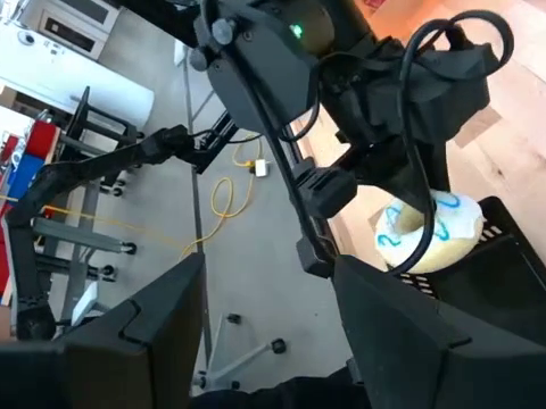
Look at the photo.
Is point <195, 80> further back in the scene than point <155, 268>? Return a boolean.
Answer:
True
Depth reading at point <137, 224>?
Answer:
3.60 m
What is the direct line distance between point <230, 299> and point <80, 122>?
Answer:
2.69 m
